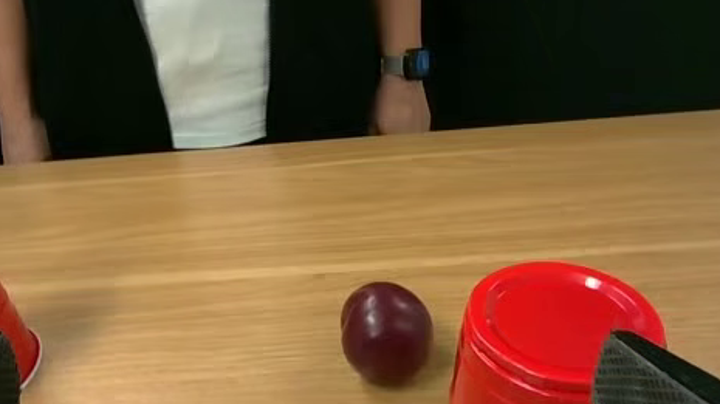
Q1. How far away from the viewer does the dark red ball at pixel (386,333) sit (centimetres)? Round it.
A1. ~31 cm

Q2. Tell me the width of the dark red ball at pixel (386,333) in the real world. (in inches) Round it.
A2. ~2 in

